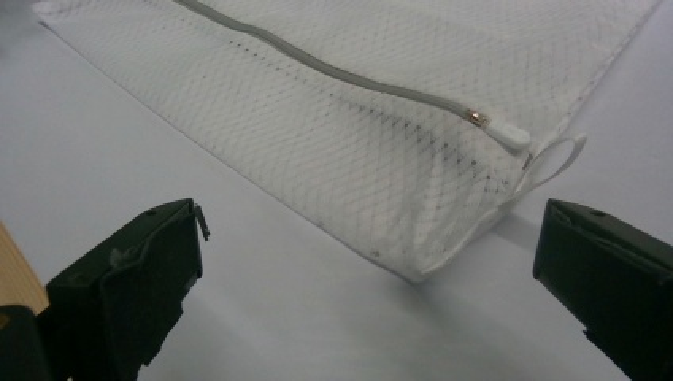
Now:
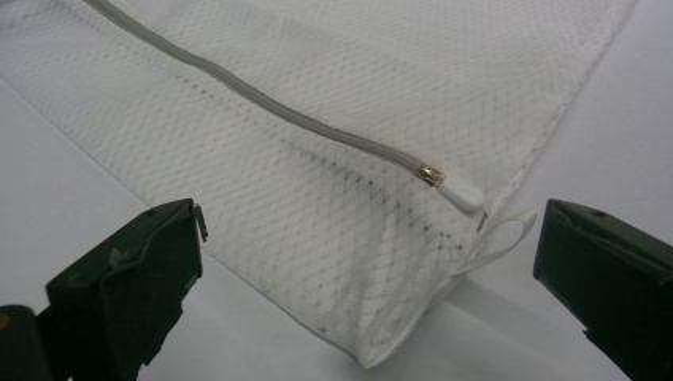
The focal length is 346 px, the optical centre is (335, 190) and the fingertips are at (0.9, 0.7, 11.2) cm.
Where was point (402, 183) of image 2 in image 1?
[449, 125]
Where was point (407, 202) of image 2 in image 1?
[454, 141]
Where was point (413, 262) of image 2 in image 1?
[462, 191]
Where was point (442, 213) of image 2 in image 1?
[488, 150]
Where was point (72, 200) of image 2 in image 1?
[142, 149]
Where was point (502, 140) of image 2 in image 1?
[548, 89]
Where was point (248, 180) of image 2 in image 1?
[301, 129]
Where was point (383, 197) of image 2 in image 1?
[430, 139]
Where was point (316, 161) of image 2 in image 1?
[364, 111]
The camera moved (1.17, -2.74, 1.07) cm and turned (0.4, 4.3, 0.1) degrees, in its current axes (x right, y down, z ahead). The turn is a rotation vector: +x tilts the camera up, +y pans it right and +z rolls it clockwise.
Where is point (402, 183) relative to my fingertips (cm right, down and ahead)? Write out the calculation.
In image 1: (449, 125)
Lens distortion: small
With the camera's turn undone = (449, 125) rotated by (-0.4, -4.3, -0.1) degrees = (421, 129)
Shift in y = 129 - 183 = -54 px
Pixels from centre = 129 - 190 = -61 px
Depth = (focal length * move down - pixels from centre * move ahead) / shift = (346 * (-2.74) - (-61) * 1.07) / (-54) = (-948.04 - (-65.27)) / (-54) = -882.77 / (-54) = 16.3 cm
Right of the camera = (x - centre x) * depth / focal length = (402 - 335) * 16.3 / 346 = 3.2 cm
Down from the camera = (y - centre y) * depth / focal length = (183 - 190) * 16.3 / 346 = -0.3 cm
Offset = (right, down, depth) - fingertips = (3.2, -0.3, 16.3) - (0.9, 0.7, 11.2) = (2.3, -1.0, 5.1) cm
Is that point where the fingertips would close? no
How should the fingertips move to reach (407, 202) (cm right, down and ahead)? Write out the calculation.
In image 1: (454, 141)
Lens distortion: small
With the camera's turn undone = (454, 141) rotated by (-0.4, -4.3, -0.1) degrees = (425, 144)
Shift in y = 144 - 202 = -58 px
Pixels from centre = 144 - 190 = -46 px
Depth = (focal length * move down - pixels from centre * move ahead) / shift = (346 * (-2.74) - (-46) * 1.07) / (-58) = (-948.04 - (-49.22)) / (-58) = -898.82 / (-58) = 15.5 cm
Right of the camera = (x - centre x) * depth / focal length = (407 - 335) * 15.5 / 346 = 3.2 cm
Down from the camera = (y - centre y) * depth / focal length = (202 - 190) * 15.5 / 346 = 0.5 cm
Offset = (right, down, depth) - fingertips = (3.2, 0.5, 15.5) - (0.9, 0.7, 11.2) = (2.3, -0.2, 4.3) cm
Is that point where the fingertips would close? no
